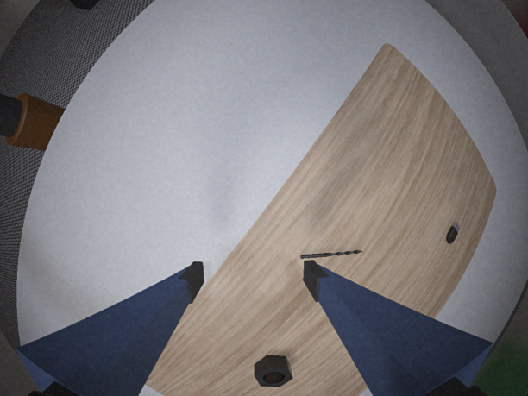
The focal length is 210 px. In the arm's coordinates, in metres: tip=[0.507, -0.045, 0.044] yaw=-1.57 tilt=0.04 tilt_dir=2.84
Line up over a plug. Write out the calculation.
Plug: at (452, 233)
Where the gripper would land: (254, 253)
Offset right in the picture ≈ 0.246 m
Offset up in the picture ≈ 0.002 m
Picture right, in the arm's axes = (cos(yaw), sin(yaw)) = (cos(-1.57), sin(-1.57)) = (0.001, -1.000)
Picture up, in the arm's axes = (-sin(yaw), cos(yaw)) = (1.000, 0.001)
Move = offset right * picture right + offset up * picture up = 0.246 * (0.001, -1.000) + 0.002 * (1.000, 0.001) = (0.002, -0.246) m
Goal = tip + move = (0.507, -0.045) + (0.002, -0.246) = (0.509, -0.291) m
Distance to move = sqrt(0.002^2 + (-0.246)^2) = 0.246 m
Lined up before the move (within 0.02 m)? 0.246 >= 0.02, so no
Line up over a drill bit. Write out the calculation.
Drill bit: at (328, 254)
Where the gripper would land: (254, 253)
Offset right in the picture ≈ 0.069 m
Offset up in the picture ≈ -0.004 m
Picture right, in the arm's axes = (cos(yaw), sin(yaw)) = (cos(-1.57), sin(-1.57)) = (0.001, -1.000)
Picture up, in the arm's axes = (-sin(yaw), cos(yaw)) = (1.000, 0.001)
Move = offset right * picture right + offset up * picture up = 0.069 * (0.001, -1.000) + (-0.004) * (1.000, 0.001) = (-0.004, -0.069) m
Goal = tip + move = (0.507, -0.045) + (-0.004, -0.069) = (0.503, -0.114) m
Distance to move = sqrt((-0.004)^2 + (-0.069)^2) = 0.069 m
Lined up before the move (within 0.02 m)? 0.069 >= 0.02, so no
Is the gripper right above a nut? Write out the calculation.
Nut: at (273, 366)
Where the gripper would land: (254, 253)
Offset right in the picture ≈ 0.019 m
Offset up in the picture ≈ -0.128 m
Picture right, in the arm's axes = (cos(yaw), sin(yaw)) = (cos(-1.57), sin(-1.57)) = (0.001, -1.000)
Picture up, in the arm's axes = (-sin(yaw), cos(yaw)) = (1.000, 0.001)
Move = offset right * picture right + offset up * picture up = 0.019 * (0.001, -1.000) + (-0.128) * (1.000, 0.001) = (-0.128, -0.019) m
Goal = tip + move = (0.507, -0.045) + (-0.128, -0.019) = (0.379, -0.064) m
Distance to move = sqrt((-0.128)^2 + (-0.019)^2) = 0.129 m
Lined up (within 0.02 m)? 0.129 >= 0.02, so no
